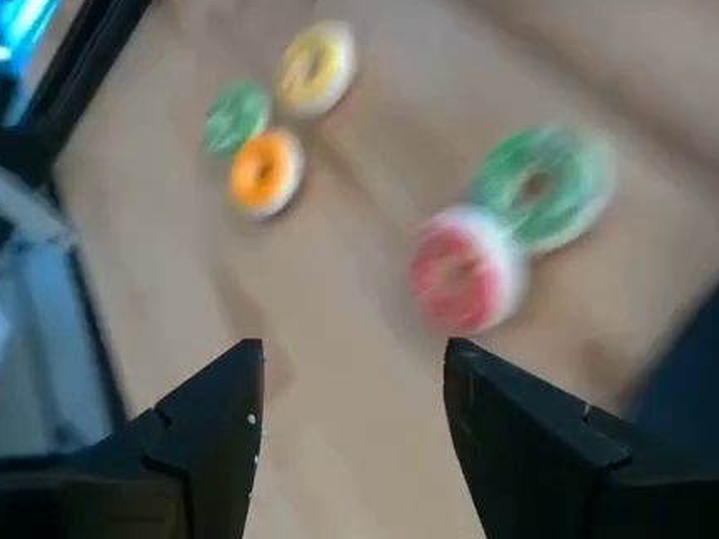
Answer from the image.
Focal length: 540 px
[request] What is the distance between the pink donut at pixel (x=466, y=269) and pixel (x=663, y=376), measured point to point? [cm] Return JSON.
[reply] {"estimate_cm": 7.4}
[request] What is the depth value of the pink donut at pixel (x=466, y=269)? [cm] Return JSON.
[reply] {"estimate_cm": 21.2}
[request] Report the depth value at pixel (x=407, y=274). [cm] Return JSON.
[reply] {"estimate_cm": 25.8}
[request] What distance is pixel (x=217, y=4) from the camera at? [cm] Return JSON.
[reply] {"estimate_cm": 38.4}
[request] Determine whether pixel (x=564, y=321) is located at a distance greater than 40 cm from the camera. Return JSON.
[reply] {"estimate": false}
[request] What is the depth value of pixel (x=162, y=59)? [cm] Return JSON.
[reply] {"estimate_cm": 41.7}
